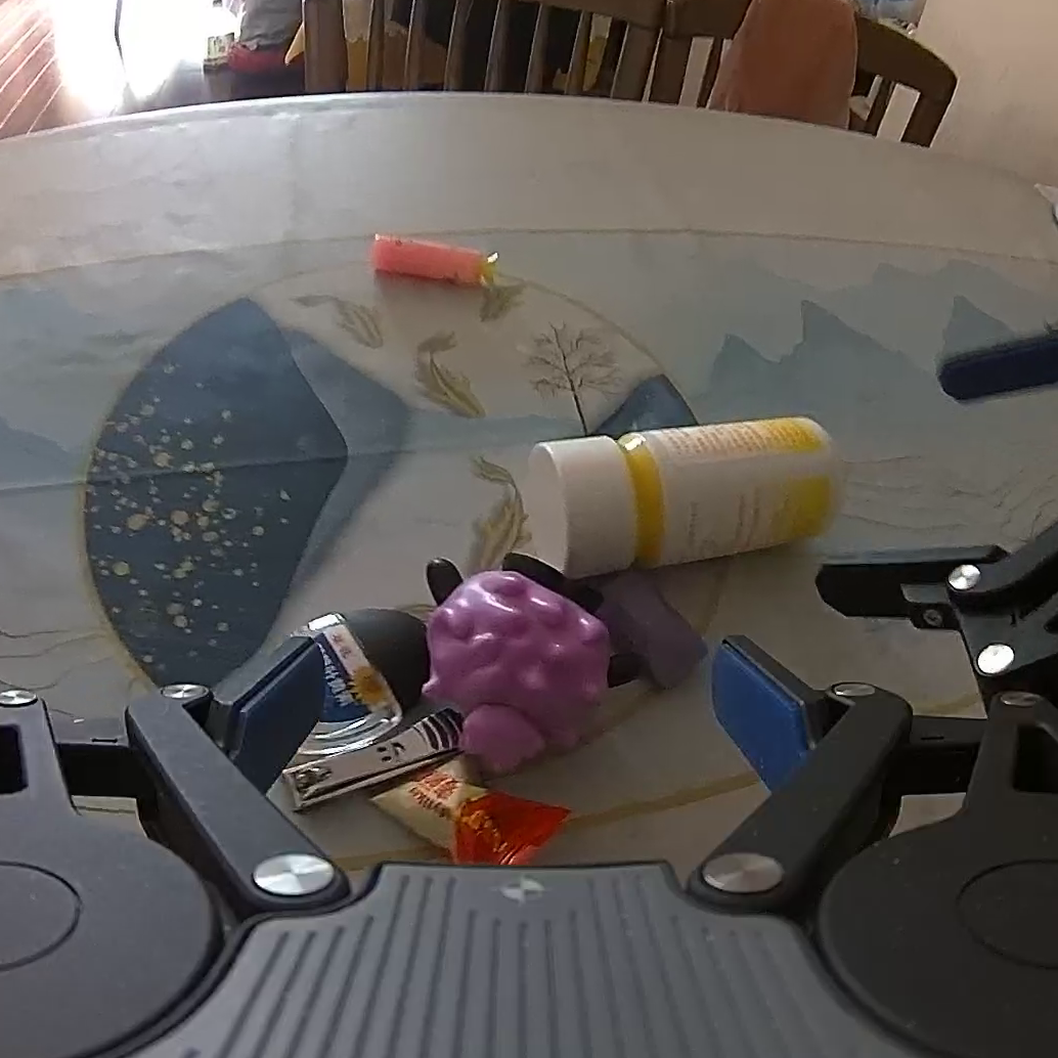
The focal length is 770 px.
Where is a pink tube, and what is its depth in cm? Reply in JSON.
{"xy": [427, 261], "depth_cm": 33.9}
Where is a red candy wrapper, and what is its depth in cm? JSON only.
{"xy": [488, 819], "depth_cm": 17.5}
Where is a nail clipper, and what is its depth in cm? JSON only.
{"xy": [365, 767], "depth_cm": 19.7}
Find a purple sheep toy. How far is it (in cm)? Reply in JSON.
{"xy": [519, 665], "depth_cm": 18.5}
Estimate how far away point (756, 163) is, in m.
0.483
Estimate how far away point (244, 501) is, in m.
0.256
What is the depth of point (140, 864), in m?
0.057
